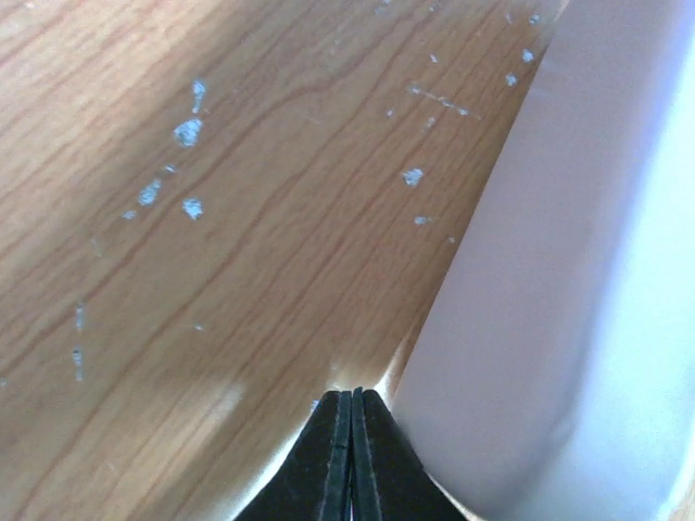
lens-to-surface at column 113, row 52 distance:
9 centimetres
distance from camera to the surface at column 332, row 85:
11 centimetres
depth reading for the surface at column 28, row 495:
8 centimetres
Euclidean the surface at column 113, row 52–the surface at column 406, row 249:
8 centimetres
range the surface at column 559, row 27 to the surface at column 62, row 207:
16 centimetres
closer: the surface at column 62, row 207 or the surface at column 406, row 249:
the surface at column 62, row 207
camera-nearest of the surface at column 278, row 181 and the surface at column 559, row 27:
the surface at column 278, row 181
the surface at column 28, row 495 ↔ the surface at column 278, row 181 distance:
8 centimetres
